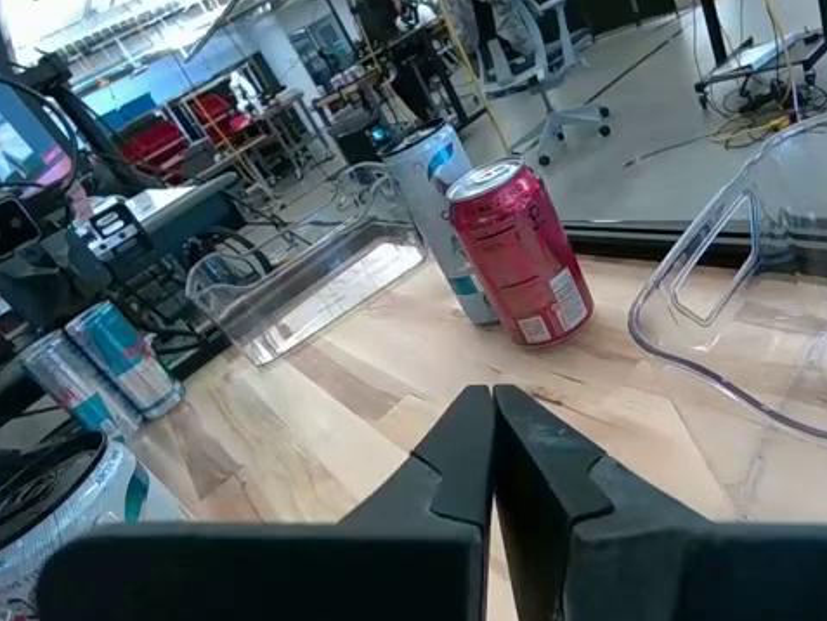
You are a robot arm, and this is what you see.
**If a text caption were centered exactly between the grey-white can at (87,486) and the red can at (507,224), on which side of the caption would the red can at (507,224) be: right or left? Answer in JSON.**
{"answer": "right"}

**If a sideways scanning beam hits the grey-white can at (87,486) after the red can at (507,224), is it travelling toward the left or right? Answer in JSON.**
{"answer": "left"}

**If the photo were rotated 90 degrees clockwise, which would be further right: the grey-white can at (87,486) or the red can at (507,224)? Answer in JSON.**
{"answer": "the red can"}

